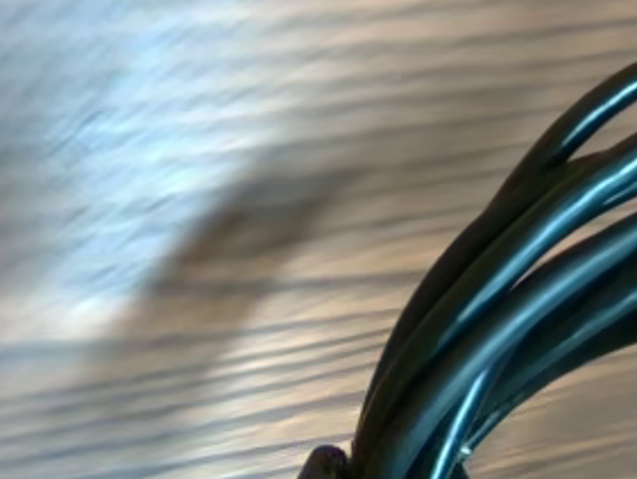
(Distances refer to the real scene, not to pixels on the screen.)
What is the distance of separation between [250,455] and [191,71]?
0.093 m

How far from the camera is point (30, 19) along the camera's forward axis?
16.1cm

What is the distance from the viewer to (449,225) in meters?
0.203

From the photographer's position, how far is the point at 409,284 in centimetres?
19.9

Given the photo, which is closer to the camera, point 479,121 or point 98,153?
point 98,153

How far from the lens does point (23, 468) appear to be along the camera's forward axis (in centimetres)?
16.4

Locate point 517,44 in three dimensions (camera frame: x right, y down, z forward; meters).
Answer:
(0.058, -0.057, 0.209)

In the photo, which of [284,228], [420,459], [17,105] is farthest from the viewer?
[284,228]

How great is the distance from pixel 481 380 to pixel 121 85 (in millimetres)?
116

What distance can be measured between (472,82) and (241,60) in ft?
0.219

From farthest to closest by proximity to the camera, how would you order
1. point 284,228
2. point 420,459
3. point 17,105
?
point 284,228 → point 17,105 → point 420,459

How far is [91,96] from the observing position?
0.166m

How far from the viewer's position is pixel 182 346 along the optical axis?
17.6 centimetres

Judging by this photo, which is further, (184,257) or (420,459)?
(184,257)

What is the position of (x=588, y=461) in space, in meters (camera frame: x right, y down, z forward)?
(0.086, 0.071, 0.228)

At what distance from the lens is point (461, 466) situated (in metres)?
0.086

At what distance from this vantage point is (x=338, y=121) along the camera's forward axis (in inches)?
7.43

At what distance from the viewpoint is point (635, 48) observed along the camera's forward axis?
228 mm

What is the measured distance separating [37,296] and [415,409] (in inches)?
4.23

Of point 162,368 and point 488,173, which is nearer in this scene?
point 162,368

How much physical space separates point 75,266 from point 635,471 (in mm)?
187

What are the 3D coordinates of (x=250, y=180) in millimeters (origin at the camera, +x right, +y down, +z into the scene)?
(-16, -14, 180)

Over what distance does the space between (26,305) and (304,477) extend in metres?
0.099
